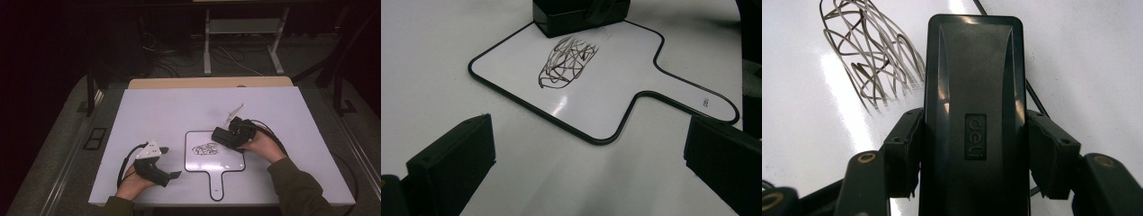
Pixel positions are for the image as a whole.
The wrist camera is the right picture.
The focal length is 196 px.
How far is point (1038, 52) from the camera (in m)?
0.133
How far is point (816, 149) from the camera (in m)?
0.115
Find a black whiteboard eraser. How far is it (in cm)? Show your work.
Position in the image: (973, 117)
Endpoints: (925, 115), (1025, 115)
Size in the image = 1025 - 925 = 100 px
Real size ~ 4.2 cm
Distance = focal length * real size / size in the image = 196 * 4.2 / 100 = 8.2 cm
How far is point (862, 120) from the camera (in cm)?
11.8
